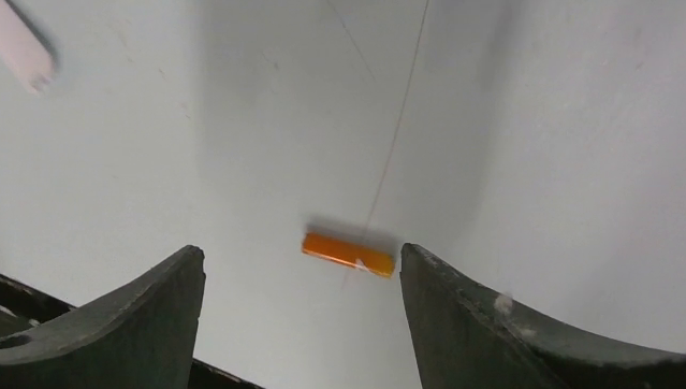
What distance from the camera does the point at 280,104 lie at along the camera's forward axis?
19.7cm

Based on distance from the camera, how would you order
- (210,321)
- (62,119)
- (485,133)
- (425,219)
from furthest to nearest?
(210,321)
(62,119)
(425,219)
(485,133)

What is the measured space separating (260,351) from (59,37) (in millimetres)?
197

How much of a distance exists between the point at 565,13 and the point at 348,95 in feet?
0.261

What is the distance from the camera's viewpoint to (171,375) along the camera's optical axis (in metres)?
0.105

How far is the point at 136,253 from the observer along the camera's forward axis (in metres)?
0.257

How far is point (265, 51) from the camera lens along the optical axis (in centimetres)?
18.9

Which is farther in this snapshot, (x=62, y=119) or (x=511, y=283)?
(x=62, y=119)

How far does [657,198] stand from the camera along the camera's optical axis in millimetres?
177

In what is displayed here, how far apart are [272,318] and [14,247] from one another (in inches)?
7.24

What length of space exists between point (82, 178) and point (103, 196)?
0.050 ft

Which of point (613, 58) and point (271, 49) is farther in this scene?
point (271, 49)

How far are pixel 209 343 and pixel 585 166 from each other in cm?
22.1

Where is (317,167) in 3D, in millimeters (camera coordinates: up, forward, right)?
(12, 205, -12)

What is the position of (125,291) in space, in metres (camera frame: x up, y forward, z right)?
(-0.021, 0.096, -0.047)

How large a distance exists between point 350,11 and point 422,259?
0.332 ft

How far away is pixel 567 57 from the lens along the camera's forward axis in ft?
0.540

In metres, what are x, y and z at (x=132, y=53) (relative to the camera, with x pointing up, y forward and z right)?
(0.065, 0.203, -0.096)

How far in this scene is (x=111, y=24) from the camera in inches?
7.86

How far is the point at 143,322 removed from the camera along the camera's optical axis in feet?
0.284

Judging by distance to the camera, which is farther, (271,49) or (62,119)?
(62,119)

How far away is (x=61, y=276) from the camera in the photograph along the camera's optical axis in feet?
0.936

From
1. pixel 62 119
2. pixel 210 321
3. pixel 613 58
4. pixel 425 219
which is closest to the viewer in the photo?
pixel 613 58
